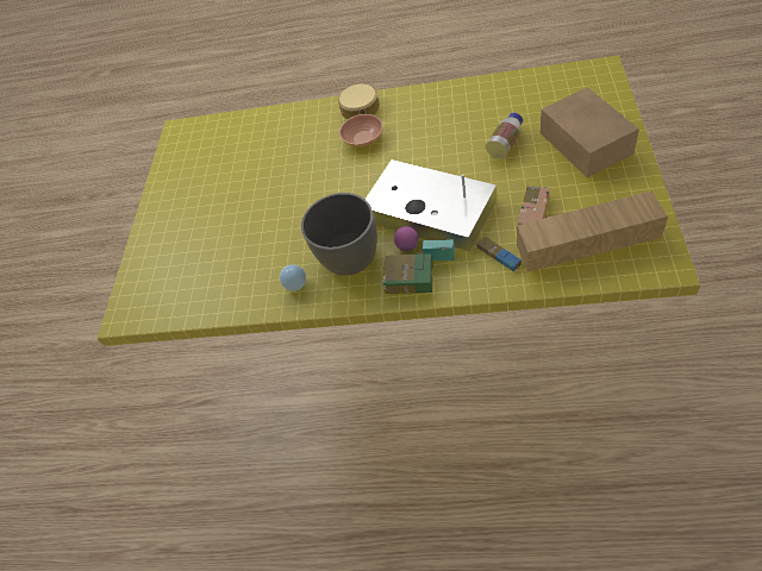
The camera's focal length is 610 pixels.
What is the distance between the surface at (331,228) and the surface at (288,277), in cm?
13 centimeters

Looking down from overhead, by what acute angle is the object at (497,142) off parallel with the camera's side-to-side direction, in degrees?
59 degrees

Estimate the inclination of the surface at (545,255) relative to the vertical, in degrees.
1 degree

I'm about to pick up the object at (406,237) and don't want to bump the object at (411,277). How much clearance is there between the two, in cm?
2 centimeters

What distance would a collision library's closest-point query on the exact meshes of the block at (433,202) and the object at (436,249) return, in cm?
1 centimeter

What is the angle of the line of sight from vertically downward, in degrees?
36 degrees

